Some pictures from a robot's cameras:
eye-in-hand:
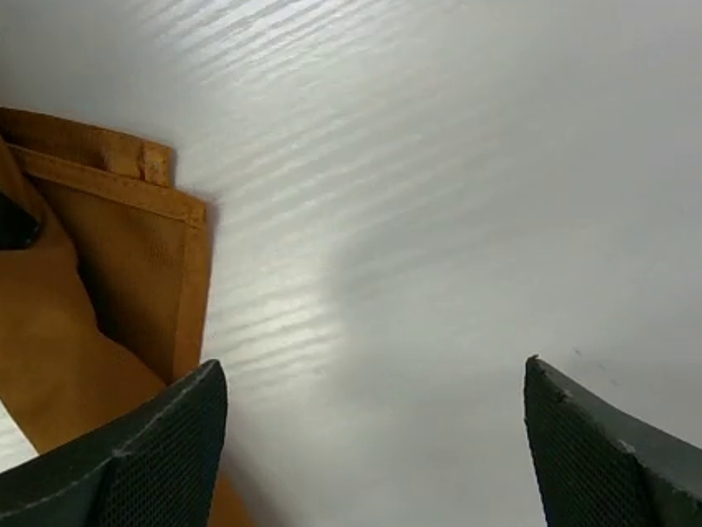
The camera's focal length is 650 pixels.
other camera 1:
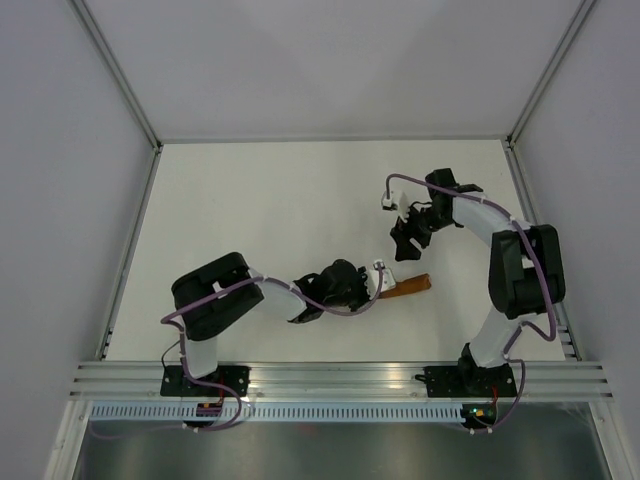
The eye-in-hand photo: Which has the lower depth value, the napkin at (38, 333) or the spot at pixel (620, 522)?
Of the napkin at (38, 333) and the spot at pixel (620, 522), the shallower in depth is the spot at pixel (620, 522).
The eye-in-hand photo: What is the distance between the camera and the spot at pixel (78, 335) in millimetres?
The depth at the spot at pixel (78, 335) is 185 mm.
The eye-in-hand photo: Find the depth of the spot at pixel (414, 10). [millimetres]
The spot at pixel (414, 10) has a depth from the camera of 175 mm.
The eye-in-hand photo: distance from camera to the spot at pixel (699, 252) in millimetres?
From the look of it, the spot at pixel (699, 252) is 169 mm from the camera.
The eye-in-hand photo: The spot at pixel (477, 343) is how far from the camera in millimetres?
The spot at pixel (477, 343) lies at roughly 187 mm from the camera.
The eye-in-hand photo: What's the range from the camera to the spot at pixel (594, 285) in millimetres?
The spot at pixel (594, 285) is at a depth of 176 mm.
